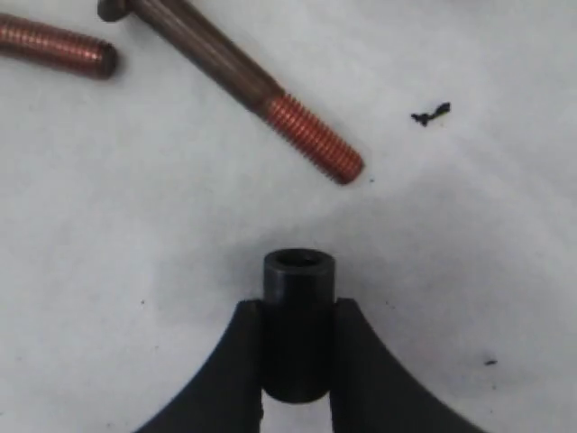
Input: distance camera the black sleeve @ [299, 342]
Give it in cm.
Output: 10.4 centimeters
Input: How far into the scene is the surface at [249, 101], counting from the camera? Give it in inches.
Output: 4.1 inches
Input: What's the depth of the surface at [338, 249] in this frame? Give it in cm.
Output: 12.3 centimeters
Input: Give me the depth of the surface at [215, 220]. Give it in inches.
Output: 4.7 inches
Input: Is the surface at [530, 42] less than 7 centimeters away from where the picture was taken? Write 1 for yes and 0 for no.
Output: 0
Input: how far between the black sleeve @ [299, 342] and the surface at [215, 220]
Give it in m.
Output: 0.040 meters
